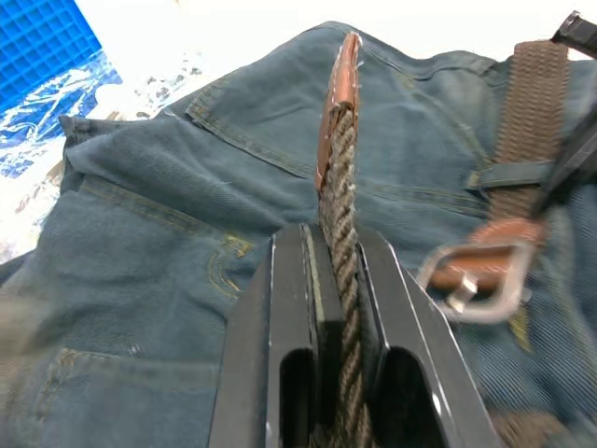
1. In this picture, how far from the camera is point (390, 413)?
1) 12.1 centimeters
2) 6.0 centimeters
2)
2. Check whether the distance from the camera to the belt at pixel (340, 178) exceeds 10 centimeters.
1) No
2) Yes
1)
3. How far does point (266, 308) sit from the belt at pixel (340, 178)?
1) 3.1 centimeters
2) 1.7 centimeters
1)
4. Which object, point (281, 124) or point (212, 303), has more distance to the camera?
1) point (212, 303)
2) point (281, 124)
2)
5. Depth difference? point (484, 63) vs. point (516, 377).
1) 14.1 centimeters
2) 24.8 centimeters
1)
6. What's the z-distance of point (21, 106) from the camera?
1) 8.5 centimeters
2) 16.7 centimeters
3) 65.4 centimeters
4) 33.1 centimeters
4)
